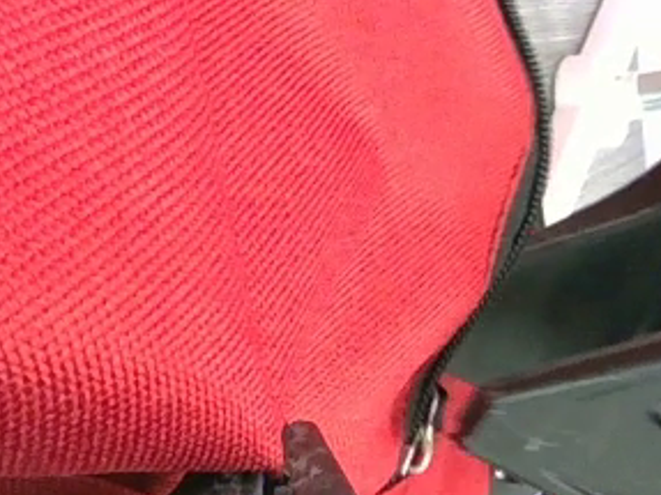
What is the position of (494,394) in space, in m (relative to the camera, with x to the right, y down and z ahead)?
(0.028, 0.026, 0.173)

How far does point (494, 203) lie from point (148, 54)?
9.6cm

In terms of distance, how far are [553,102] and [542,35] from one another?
3.9 centimetres

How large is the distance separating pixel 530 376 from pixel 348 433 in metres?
0.037

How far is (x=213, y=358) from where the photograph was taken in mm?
113

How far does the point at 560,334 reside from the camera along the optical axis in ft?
0.755

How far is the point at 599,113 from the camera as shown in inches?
24.69

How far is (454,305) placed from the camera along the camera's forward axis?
0.617ft

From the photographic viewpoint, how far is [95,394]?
9.8 cm

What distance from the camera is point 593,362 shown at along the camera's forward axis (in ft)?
0.587

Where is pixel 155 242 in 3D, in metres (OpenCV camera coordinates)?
(-0.020, 0.000, 0.111)

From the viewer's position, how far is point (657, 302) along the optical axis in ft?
0.775

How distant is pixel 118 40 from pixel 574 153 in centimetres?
50.9

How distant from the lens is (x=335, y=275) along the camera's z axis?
148 mm

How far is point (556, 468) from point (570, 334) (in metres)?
0.057

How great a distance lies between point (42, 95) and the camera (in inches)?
3.97

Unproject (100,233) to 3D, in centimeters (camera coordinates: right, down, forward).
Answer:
(-2.4, -0.1, 10.4)

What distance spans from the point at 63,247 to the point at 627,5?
2.157ft
